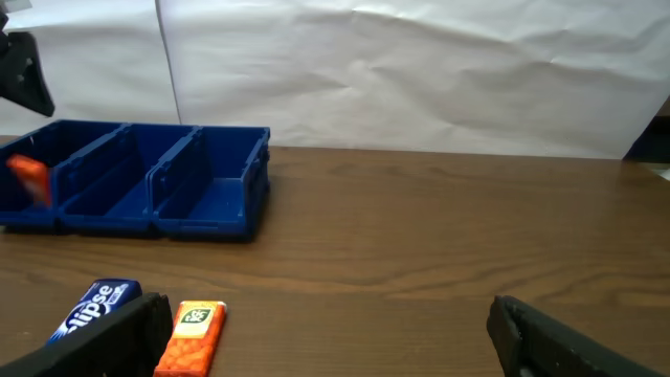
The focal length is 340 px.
the blue pack at (95, 305) depth estimate: 268 mm
the white sheet at (420, 73) depth (from camera): 532 mm
the orange box at (192, 334)/point (197, 230) closer to camera: the orange box at (192, 334)
point (340, 172) minus point (22, 162) depth: 156 mm
